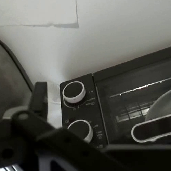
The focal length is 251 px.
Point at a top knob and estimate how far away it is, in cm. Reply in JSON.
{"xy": [74, 91], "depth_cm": 44.9}
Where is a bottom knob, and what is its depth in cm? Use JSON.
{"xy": [81, 129], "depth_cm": 38.6}
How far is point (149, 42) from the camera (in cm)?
47.9
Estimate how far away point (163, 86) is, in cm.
42.6
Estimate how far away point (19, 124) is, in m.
0.110
